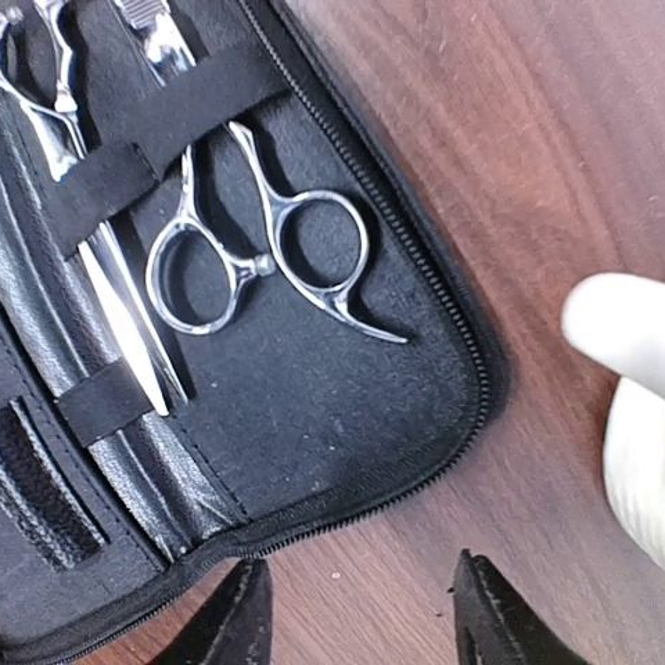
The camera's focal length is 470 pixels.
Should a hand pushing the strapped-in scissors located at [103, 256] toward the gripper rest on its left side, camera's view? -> yes
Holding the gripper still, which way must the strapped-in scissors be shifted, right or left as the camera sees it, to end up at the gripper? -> right
